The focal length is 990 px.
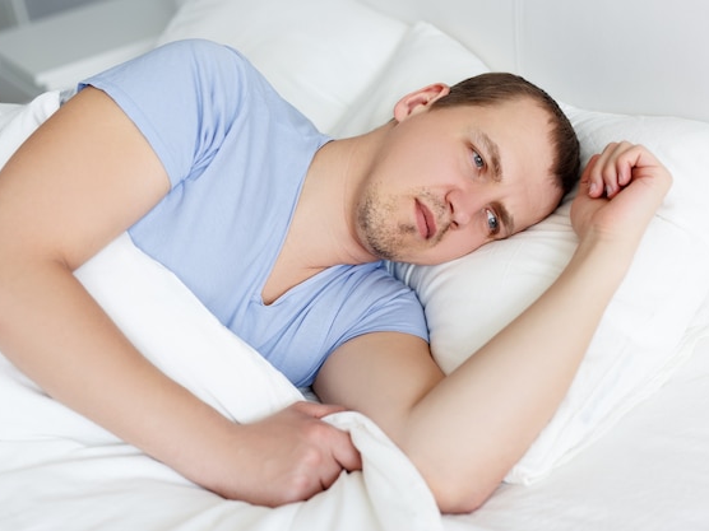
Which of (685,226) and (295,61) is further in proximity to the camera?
(295,61)

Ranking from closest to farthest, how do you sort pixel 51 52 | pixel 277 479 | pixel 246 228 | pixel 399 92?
pixel 277 479 < pixel 246 228 < pixel 399 92 < pixel 51 52

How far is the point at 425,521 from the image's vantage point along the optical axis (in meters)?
0.94

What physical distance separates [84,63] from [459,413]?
1515mm

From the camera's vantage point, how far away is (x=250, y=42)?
1939 mm

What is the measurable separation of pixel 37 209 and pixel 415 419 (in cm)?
48

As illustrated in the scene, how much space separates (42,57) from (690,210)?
166 centimetres

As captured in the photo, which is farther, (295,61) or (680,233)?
(295,61)

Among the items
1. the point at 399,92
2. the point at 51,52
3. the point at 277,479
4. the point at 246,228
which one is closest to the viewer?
the point at 277,479

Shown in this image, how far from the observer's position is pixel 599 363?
1.13 meters

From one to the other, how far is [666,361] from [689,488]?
0.20m

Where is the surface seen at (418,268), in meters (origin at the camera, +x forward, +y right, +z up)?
(1.39, 0.09, 0.00)

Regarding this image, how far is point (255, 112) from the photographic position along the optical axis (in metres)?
1.33

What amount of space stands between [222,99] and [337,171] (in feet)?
0.62

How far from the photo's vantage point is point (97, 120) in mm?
1159

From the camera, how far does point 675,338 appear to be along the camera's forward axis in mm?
1163

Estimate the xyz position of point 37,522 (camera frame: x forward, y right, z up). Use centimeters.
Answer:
(97, -31, -25)

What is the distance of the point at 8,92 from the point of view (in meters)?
2.42

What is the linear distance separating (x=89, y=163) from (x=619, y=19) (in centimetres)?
76

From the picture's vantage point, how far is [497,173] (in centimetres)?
127

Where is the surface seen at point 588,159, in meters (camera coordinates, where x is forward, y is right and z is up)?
(1.36, 0.32, 0.15)

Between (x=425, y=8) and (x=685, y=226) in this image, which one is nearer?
(x=685, y=226)

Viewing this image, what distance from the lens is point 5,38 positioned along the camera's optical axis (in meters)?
2.46
